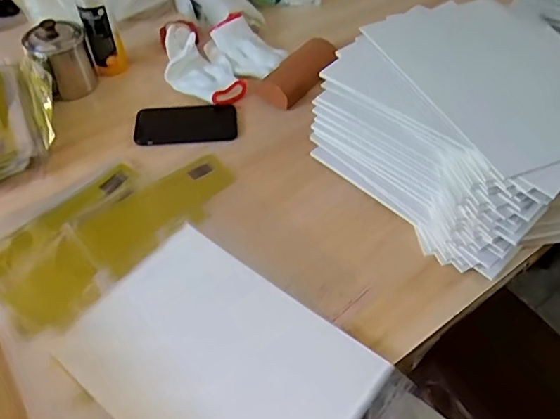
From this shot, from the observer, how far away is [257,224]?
628 mm

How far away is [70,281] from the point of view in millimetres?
573

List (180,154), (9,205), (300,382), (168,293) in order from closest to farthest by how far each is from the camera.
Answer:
(300,382) → (168,293) → (9,205) → (180,154)

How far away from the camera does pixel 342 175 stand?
0.678 metres

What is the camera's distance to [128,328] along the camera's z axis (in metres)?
0.535

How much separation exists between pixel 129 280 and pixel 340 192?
0.290m

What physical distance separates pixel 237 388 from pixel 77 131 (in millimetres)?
448

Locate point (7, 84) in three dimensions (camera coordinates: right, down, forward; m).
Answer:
(-0.405, -0.185, 0.737)

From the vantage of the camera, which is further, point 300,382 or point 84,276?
point 84,276

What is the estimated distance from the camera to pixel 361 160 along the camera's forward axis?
63.9 centimetres

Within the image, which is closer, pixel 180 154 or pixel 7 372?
pixel 7 372

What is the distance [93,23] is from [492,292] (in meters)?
0.674

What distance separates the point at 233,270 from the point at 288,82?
332mm

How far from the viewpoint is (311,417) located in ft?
1.583

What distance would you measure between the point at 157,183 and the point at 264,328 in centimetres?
26.3

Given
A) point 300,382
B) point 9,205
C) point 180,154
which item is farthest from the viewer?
point 180,154

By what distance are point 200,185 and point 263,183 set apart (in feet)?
0.282

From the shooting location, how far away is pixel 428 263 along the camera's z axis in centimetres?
60.2

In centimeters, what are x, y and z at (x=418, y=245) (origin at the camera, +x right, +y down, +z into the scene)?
(17.3, 4.5, 61.7)

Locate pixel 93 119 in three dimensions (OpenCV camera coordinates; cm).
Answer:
(-28.2, -13.5, 74.9)

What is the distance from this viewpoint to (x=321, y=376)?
0.502m

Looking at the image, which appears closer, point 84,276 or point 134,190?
point 84,276

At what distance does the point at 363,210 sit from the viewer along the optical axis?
64.6 cm
